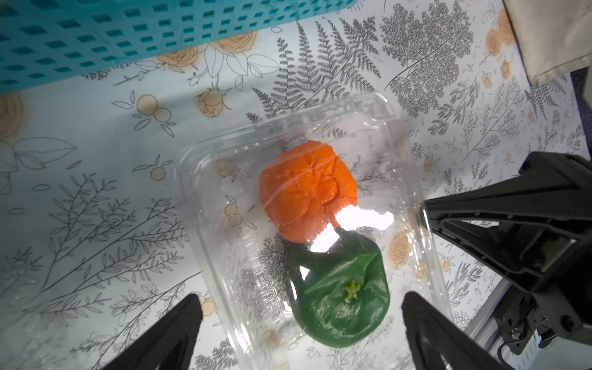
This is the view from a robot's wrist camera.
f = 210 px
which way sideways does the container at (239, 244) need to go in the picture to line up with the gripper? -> Right
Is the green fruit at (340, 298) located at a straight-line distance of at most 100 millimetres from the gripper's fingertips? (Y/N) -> Y
